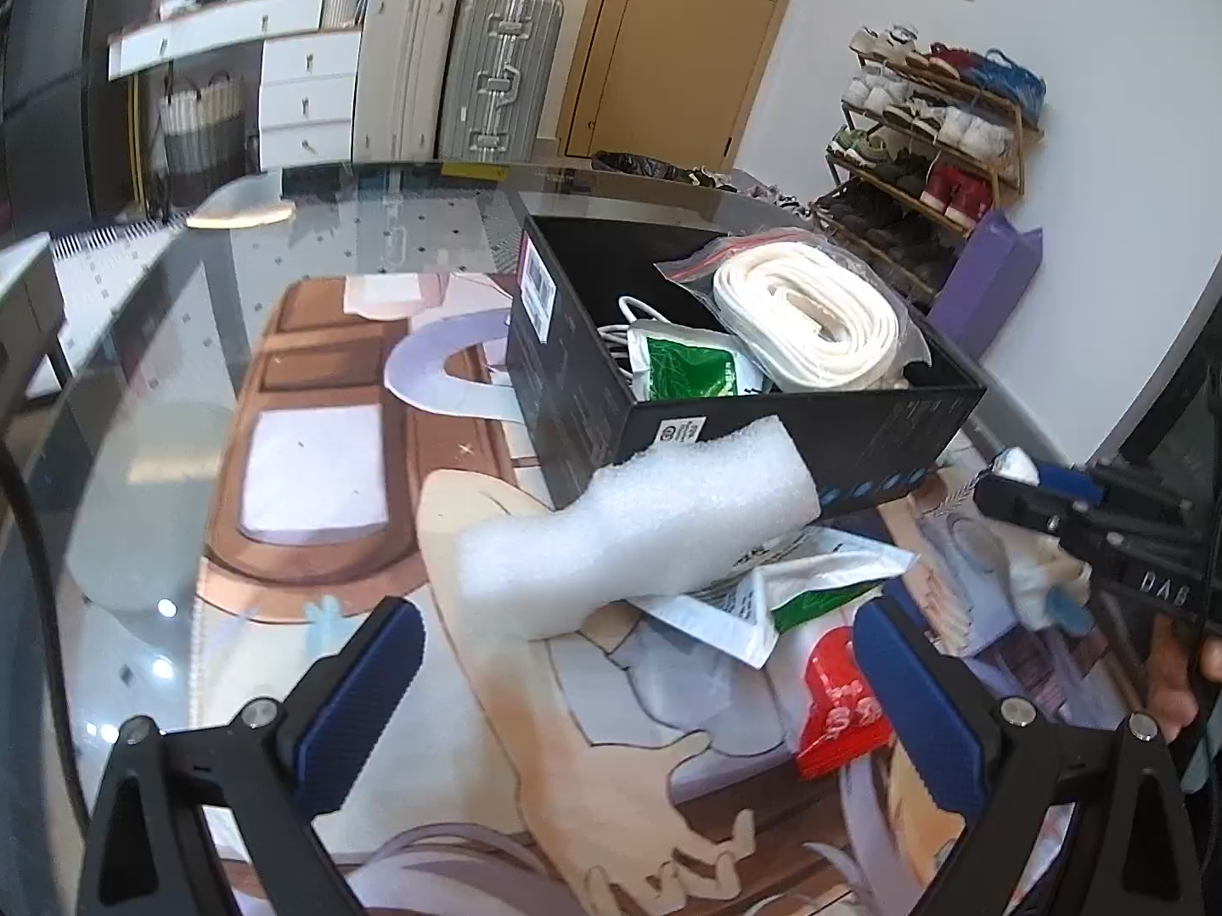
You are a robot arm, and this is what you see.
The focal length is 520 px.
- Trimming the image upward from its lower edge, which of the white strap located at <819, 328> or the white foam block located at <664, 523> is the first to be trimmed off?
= the white foam block
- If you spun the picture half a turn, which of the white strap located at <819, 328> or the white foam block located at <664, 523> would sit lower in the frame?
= the white strap
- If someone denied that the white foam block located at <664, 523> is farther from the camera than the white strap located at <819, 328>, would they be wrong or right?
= right
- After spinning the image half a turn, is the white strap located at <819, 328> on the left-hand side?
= yes
